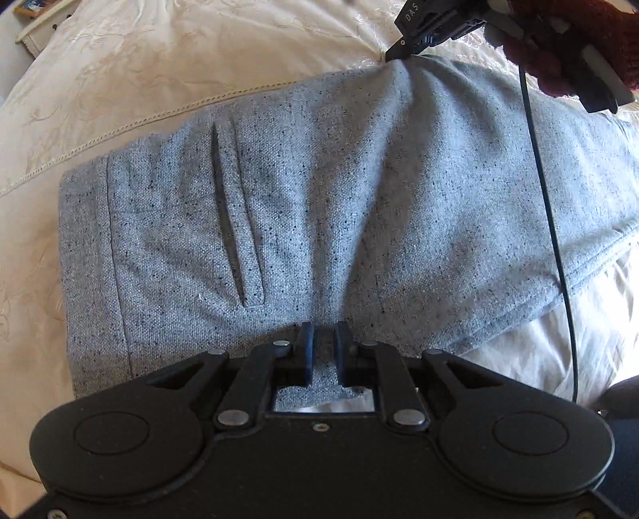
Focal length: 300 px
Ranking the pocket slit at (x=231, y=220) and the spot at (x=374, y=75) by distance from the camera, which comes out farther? The spot at (x=374, y=75).
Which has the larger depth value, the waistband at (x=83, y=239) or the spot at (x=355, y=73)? The spot at (x=355, y=73).
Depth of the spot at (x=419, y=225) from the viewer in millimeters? Roughly 147 mm.
